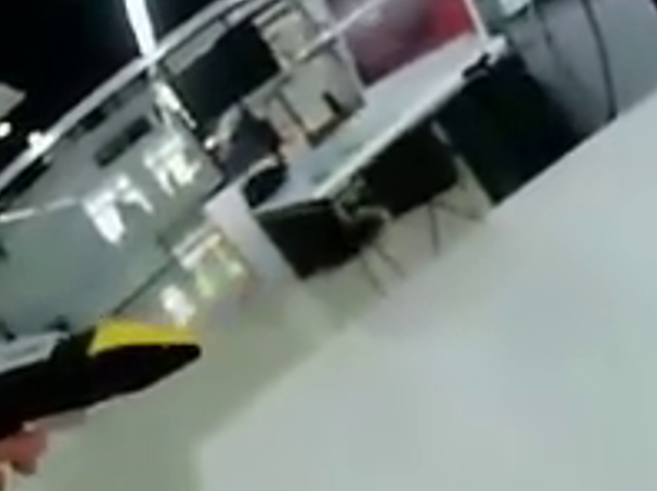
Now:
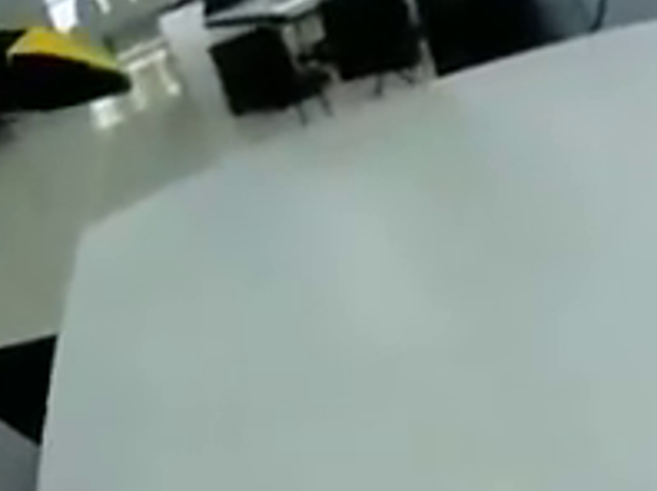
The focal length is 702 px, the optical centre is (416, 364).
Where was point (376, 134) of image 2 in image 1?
[448, 284]
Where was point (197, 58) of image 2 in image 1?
[250, 234]
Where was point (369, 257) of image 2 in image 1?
[471, 416]
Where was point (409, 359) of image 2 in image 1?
out of view
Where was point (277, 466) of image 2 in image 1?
out of view
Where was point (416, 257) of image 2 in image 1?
[513, 405]
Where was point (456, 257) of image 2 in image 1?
[549, 395]
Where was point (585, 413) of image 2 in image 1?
out of view
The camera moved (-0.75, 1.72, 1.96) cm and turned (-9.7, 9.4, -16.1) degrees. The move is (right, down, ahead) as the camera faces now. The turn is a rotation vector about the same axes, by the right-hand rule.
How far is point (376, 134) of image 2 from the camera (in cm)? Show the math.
In image 1: (448, 284)
Lens distortion: too large to triangulate
Estimated depth: about 49.2 cm
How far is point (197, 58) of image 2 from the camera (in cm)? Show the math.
In image 1: (250, 234)
Lens distortion: too large to triangulate
Estimated depth: about 381.9 cm
